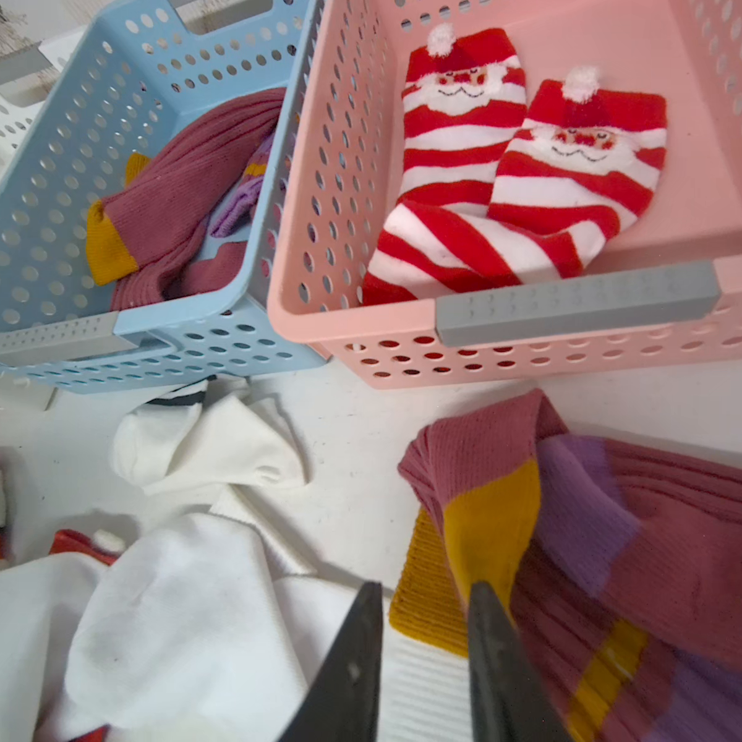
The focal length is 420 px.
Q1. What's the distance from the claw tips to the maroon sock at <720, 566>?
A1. It's 10.1cm.

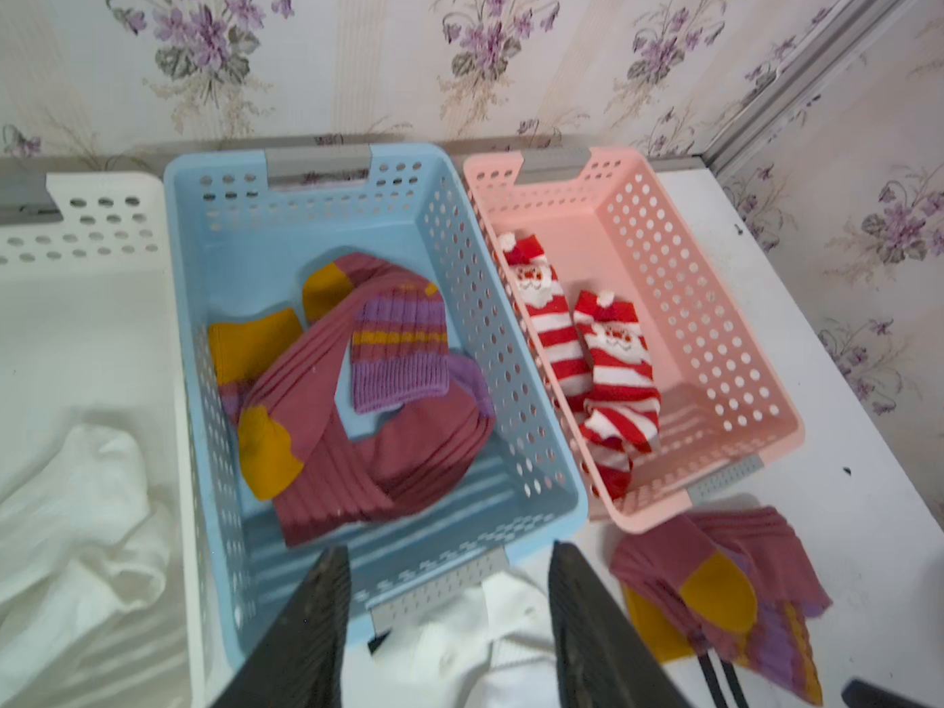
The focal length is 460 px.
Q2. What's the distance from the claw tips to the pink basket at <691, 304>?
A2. It's 42.1cm.

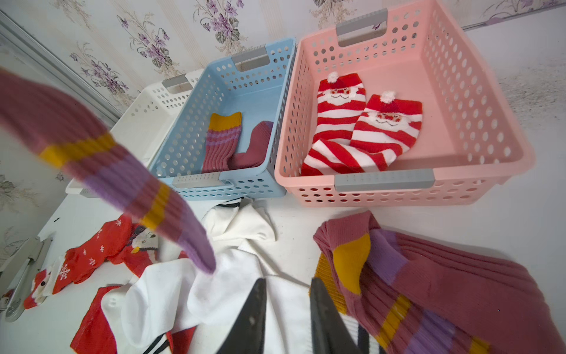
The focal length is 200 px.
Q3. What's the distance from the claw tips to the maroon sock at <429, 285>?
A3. It's 14.0cm.

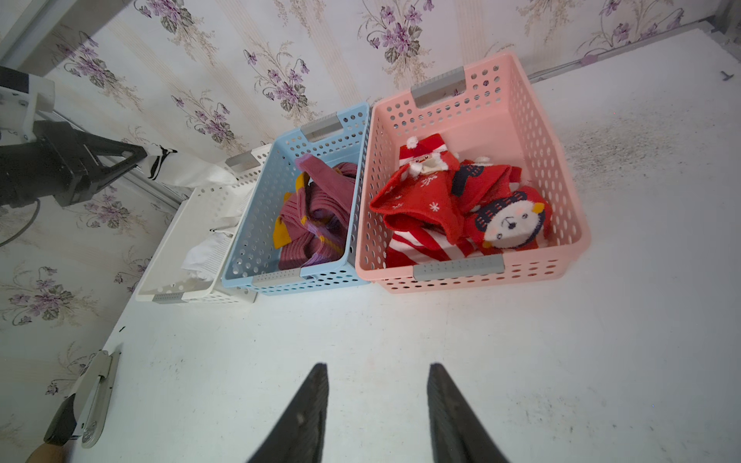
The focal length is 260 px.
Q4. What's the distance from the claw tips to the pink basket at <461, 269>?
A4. It's 15.9cm.

